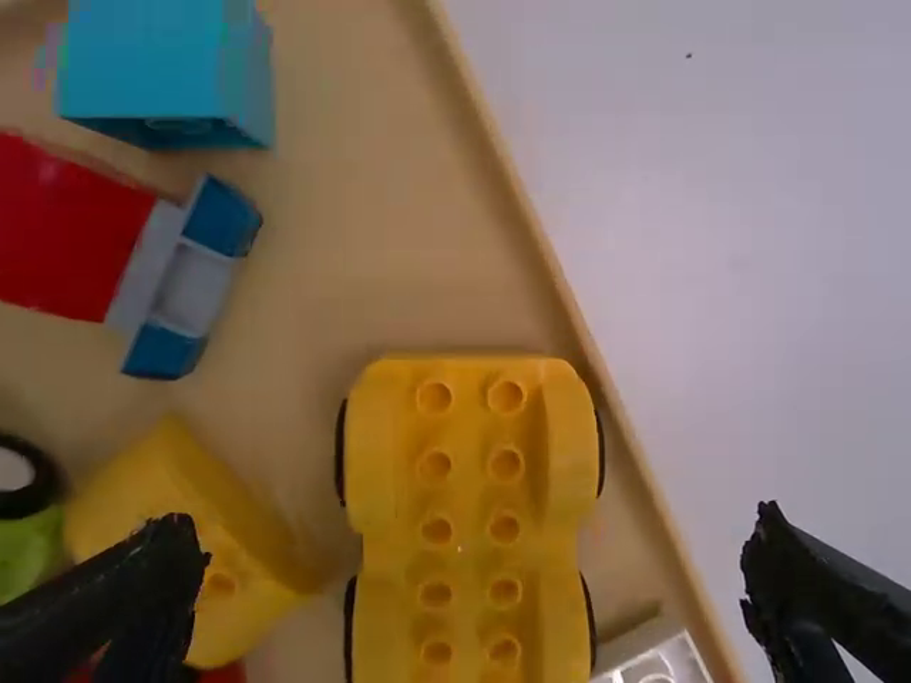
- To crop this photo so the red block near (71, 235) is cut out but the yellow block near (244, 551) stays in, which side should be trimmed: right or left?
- left
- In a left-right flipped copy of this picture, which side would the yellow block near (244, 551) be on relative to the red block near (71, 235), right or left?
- left
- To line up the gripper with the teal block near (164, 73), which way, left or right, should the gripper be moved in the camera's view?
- left
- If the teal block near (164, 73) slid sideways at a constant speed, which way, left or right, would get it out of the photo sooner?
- left
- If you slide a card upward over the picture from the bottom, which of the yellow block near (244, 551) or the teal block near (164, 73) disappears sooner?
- the yellow block
